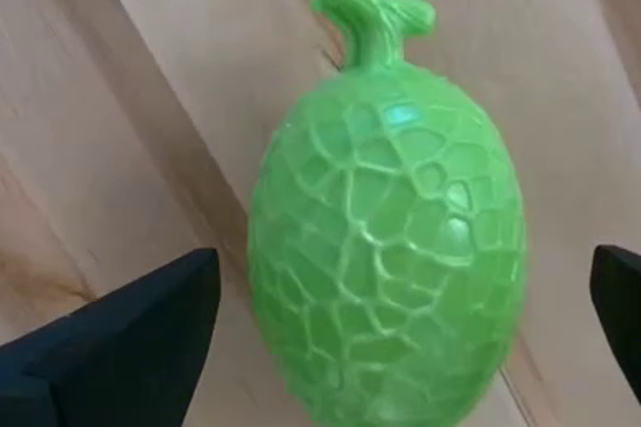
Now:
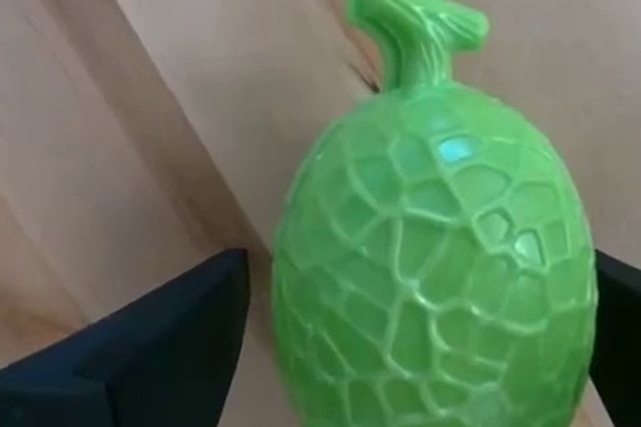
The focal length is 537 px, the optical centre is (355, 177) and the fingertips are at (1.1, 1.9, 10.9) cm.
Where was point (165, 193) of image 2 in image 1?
[158, 167]
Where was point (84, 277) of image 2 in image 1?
[86, 244]
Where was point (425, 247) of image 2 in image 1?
[372, 193]
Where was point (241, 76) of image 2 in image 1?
[227, 62]
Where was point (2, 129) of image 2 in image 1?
[13, 109]
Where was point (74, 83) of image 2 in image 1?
[79, 68]
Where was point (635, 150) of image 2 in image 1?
[576, 128]
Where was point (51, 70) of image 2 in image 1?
[59, 56]
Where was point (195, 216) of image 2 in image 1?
[185, 188]
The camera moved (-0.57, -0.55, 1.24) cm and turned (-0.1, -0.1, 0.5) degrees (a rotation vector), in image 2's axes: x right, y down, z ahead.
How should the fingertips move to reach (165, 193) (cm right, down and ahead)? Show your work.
Same point in image 1: (158, 167)
Lens distortion: small
Without the rotation = (158, 167) rotated by (0.1, 0.1, -0.5) degrees = (159, 168)
Shift in y = 168 - 193 = -25 px
Pixels from centre = 168 - 177 = -9 px
Depth = (focal length · move down - pixels from centre · move ahead) / shift = (537 · (-0.55) - (-9) · 1.24) / (-25) = (-295.35 - (-11.16)) / (-25) = -284.19 / (-25) = 11.4 cm
Right of the camera = (x - centre x) · depth / focal length = (165 - 355) · 11.4 / 537 = -4.0 cm
Down from the camera = (y - centre y) · depth / focal length = (193 - 177) · 11.4 / 537 = 0.3 cm
From the fingertips = (right, down, depth) - fingertips = (-4.0, 0.3, 11.4) - (1.1, 1.9, 10.9) = (-5.1, -1.6, 0.5) cm
Between the fingers? no
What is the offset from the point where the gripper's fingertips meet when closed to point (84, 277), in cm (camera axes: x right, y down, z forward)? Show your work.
Same point in image 1: (86, 244)
Lens distortion: small
Without the rotation = (86, 244) rotated by (0.1, 0.1, -0.5) degrees = (88, 245)
Shift in y = 245 - 277 = -32 px
Pixels from centre = 245 - 177 = 68 px
Depth = (focal length · move down - pixels from centre · move ahead) / shift = (537 · (-0.55) - 68 · 1.24) / (-32) = (-295.35 - 84.32) / (-32) = -379.67 / (-32) = 11.9 cm
Right of the camera = (x - centre x) · depth / focal length = (84 - 355) · 11.9 / 537 = -6.0 cm
Down from the camera = (y - centre y) · depth / focal length = (277 - 177) · 11.9 / 537 = 2.2 cm
From the fingertips = (right, down, depth) - fingertips = (-6.0, 2.2, 11.9) - (1.1, 1.9, 10.9) = (-7.1, 0.3, 1.0) cm
Between the fingers? no
